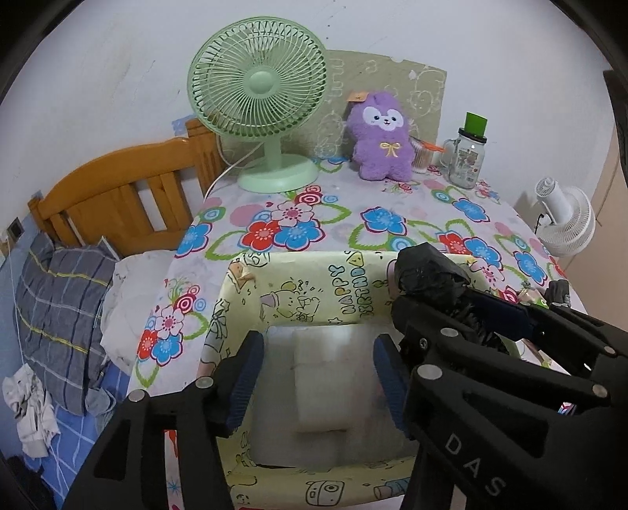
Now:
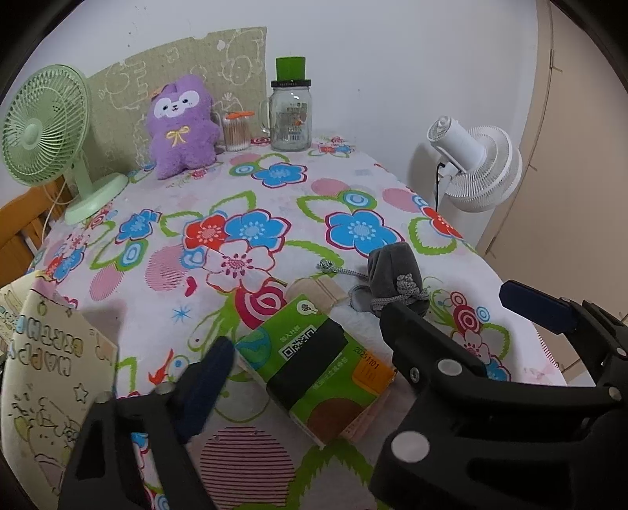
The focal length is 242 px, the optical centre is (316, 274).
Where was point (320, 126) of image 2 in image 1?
hidden
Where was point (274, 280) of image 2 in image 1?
[509, 287]
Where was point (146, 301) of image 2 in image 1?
hidden
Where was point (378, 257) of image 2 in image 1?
[557, 285]
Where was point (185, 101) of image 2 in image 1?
[393, 119]
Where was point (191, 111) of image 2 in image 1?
[400, 131]
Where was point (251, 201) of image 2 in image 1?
[468, 229]
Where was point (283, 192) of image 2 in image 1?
[483, 227]
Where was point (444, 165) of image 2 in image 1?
[543, 216]
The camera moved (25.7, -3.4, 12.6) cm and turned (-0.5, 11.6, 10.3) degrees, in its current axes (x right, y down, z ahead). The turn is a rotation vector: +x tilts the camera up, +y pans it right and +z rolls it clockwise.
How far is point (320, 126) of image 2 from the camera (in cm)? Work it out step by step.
Same point in image 1: hidden, so can't triangulate
Estimated depth: about 51.9 cm
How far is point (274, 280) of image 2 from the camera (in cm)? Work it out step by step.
Same point in image 1: (509, 287)
Lens distortion: too large to triangulate
Estimated depth: about 19.7 cm
